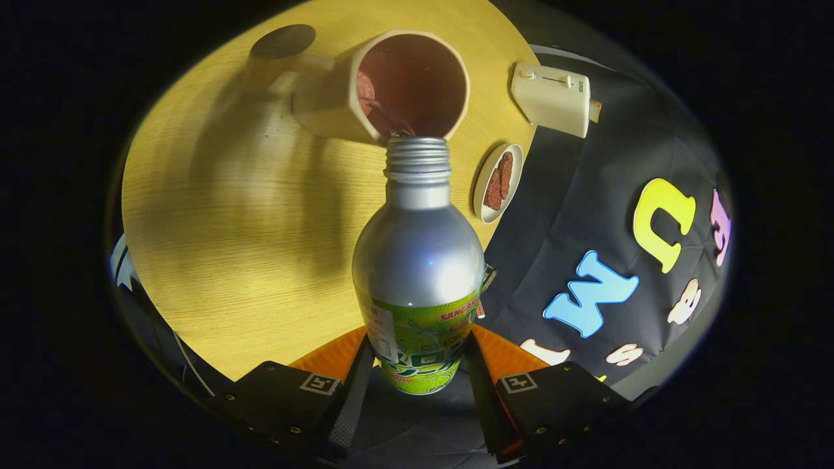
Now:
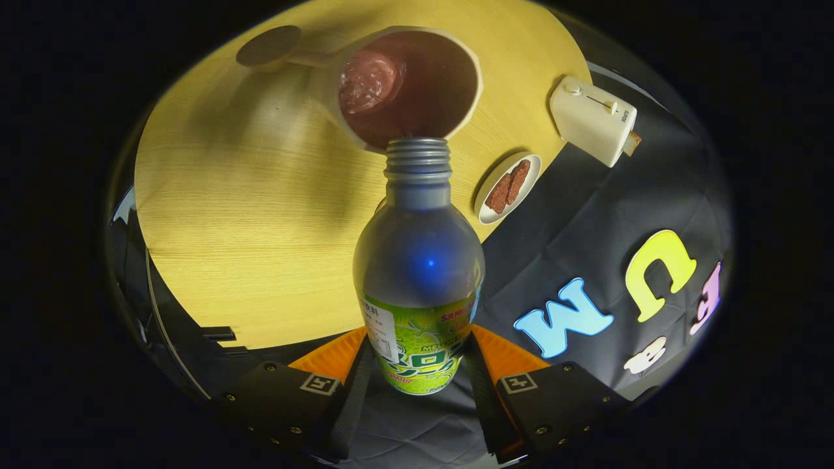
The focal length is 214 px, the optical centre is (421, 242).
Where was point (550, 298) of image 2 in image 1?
[570, 279]
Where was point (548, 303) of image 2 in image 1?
[570, 284]
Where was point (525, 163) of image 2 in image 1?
[508, 154]
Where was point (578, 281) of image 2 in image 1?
[592, 254]
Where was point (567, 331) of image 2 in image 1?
[597, 305]
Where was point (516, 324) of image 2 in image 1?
[545, 314]
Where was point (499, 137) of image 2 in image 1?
[478, 135]
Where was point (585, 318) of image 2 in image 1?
[611, 287]
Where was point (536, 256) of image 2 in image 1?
[544, 243]
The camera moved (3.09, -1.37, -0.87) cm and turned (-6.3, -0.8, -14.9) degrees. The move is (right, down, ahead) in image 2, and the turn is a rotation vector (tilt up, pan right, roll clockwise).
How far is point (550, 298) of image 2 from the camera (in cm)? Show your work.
Same point in image 1: (570, 279)
Lens distortion: too large to triangulate
Depth by eye ≈ 62.0 cm
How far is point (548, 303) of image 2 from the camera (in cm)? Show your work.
Same point in image 1: (570, 284)
Lens distortion: too large to triangulate
Depth by eye ≈ 62.0 cm
